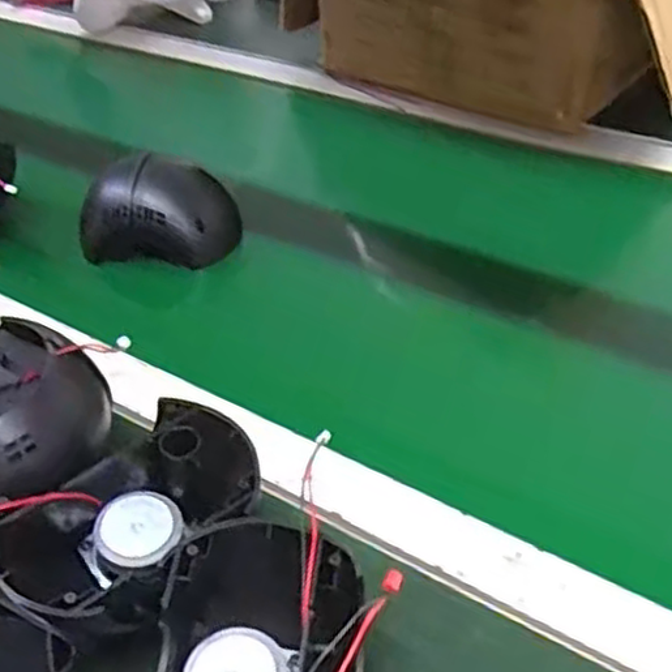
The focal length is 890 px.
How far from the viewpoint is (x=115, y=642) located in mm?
415

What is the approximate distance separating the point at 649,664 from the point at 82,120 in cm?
128.0

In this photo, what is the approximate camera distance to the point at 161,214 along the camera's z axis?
0.675m

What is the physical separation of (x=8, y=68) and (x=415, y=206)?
0.717 metres

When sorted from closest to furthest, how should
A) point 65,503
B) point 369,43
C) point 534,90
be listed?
point 65,503 → point 534,90 → point 369,43

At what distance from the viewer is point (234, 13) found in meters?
1.193

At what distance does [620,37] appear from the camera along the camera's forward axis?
780 mm

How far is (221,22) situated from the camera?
1.201m

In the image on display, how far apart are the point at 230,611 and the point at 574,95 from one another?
593 millimetres

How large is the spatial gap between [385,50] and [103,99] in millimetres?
678

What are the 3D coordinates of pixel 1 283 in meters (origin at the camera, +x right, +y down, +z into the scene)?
(-0.304, -0.047, 0.801)

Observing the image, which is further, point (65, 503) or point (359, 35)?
point (359, 35)

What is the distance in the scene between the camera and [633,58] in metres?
0.795

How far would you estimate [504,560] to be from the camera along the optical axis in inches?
18.09

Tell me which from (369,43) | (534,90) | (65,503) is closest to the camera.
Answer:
(65,503)

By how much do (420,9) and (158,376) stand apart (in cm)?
46.1

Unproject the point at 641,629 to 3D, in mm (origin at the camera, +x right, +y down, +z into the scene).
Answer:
(149, 144, 439)

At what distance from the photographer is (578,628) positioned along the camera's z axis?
16.98 inches

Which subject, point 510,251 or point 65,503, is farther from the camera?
point 510,251

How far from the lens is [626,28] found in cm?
77.7

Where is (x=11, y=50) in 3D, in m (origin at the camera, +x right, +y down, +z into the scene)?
(-0.495, -0.433, 1.354)

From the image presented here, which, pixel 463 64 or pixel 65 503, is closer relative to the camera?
pixel 65 503

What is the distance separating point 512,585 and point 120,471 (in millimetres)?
208
